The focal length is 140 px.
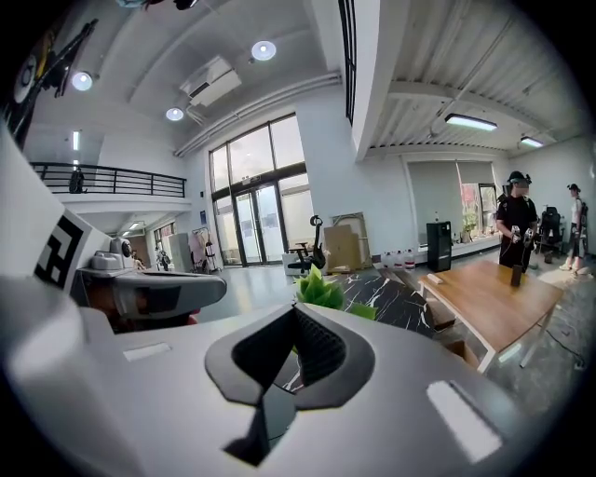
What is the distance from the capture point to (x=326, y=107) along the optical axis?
2.84 m

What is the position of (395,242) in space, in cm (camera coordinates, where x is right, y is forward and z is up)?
(220.9, 281.8, -12.7)

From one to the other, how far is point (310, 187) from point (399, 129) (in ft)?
7.35

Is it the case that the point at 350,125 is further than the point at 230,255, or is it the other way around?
the point at 230,255

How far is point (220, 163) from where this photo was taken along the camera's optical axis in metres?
4.24

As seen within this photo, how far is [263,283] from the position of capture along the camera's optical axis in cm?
282.0

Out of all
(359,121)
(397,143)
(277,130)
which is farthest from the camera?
(277,130)

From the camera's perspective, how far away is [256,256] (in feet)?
13.67

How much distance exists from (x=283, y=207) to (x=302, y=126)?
88.00 inches

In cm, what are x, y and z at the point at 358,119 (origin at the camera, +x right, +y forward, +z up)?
(91.2, 164.1, 175.3)

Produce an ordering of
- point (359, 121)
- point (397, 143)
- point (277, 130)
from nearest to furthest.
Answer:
point (359, 121), point (397, 143), point (277, 130)

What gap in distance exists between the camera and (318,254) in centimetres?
206.7

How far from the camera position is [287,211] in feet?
12.28

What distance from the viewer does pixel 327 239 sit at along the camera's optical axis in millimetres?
3055

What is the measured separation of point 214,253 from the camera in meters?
4.22

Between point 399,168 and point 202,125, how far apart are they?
19.954 ft

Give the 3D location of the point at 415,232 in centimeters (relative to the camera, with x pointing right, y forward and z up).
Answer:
(269.9, 266.8, 10.7)

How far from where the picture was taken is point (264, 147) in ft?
12.14

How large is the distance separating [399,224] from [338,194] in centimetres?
154.3

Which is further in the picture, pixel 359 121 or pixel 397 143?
pixel 397 143

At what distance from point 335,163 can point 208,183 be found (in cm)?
421.1

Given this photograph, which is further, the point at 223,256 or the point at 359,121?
the point at 223,256

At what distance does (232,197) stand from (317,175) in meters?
2.72
